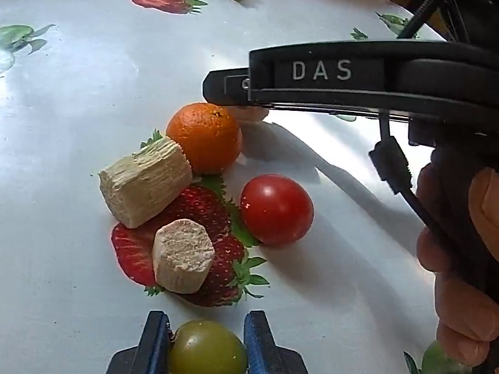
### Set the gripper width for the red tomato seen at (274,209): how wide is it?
3.1 cm

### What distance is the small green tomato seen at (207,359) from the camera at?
10.8 cm

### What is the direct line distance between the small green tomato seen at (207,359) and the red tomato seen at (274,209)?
6.8 cm

